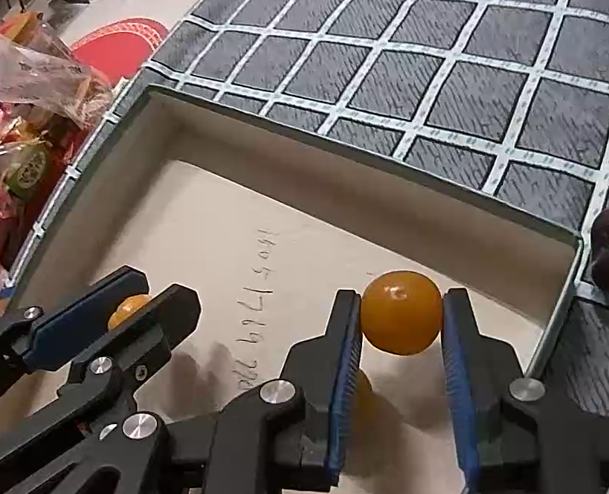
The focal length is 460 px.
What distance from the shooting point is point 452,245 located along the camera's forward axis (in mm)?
142

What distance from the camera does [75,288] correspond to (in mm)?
223

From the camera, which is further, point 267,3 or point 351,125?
point 267,3

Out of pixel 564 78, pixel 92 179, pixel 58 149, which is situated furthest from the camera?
pixel 58 149

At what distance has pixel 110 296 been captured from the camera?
15.9 cm

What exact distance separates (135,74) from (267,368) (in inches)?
8.46

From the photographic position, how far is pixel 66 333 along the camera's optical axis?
14.4 cm

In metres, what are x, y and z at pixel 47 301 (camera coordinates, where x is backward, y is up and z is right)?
(-0.212, -0.032, -0.136)

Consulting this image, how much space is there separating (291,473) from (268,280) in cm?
10.4

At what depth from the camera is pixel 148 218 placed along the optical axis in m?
0.219

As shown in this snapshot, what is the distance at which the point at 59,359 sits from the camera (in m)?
0.142

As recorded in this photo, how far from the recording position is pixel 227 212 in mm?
197

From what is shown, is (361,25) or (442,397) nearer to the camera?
(442,397)

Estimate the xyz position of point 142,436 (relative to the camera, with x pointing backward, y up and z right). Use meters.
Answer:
(-0.074, -0.034, -0.030)

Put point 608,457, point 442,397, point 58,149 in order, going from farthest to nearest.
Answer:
1. point 58,149
2. point 442,397
3. point 608,457

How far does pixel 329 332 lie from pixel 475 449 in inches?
1.78

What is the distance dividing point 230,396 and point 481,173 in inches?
4.86

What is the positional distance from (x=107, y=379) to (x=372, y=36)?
0.191 metres

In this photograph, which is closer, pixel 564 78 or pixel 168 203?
pixel 564 78

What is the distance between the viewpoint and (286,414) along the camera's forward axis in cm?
8.0

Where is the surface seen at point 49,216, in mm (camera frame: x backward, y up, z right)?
(-256, 14, -162)

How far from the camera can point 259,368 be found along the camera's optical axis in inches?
6.35

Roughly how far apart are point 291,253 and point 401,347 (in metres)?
0.069
